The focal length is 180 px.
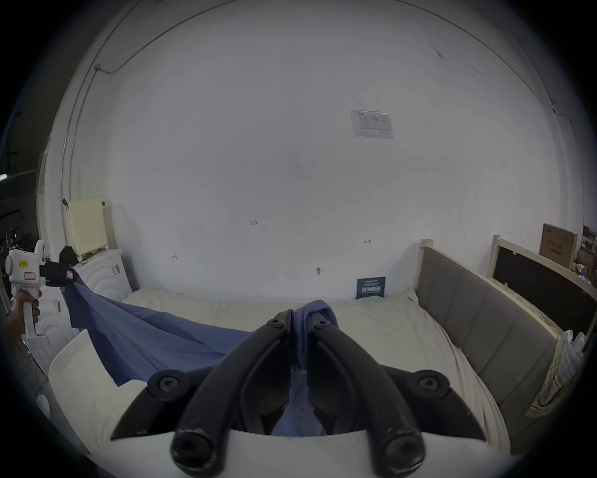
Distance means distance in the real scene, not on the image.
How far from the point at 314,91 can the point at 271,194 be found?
2.084 ft

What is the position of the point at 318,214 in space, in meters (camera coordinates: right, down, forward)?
(0.102, -0.127, 0.900)

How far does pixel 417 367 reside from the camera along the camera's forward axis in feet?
1.354

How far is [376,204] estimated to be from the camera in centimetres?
86.2

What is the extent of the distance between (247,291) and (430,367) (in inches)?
40.23

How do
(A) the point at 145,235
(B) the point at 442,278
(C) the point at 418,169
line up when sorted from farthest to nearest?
(A) the point at 145,235 → (C) the point at 418,169 → (B) the point at 442,278

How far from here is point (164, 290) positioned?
3.685 feet

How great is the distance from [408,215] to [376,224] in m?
0.204

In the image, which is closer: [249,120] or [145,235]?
[249,120]

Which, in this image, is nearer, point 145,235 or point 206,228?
point 206,228

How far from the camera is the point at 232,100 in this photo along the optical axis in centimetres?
77.4

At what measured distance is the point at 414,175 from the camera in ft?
2.633

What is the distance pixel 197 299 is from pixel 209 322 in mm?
295

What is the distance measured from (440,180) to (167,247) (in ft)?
5.993

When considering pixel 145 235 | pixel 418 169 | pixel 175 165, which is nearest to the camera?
pixel 418 169

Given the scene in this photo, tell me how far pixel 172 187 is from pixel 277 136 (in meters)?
0.745

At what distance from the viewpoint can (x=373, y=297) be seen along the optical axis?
0.942 m

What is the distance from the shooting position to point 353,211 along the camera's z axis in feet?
2.891

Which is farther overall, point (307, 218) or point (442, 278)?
point (307, 218)

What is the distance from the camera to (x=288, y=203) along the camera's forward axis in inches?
35.39

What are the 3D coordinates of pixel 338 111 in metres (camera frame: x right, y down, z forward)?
(0.209, -0.674, 0.761)

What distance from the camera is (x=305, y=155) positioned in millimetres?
835

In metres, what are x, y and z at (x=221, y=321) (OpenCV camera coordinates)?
(-0.389, 0.419, 0.780)
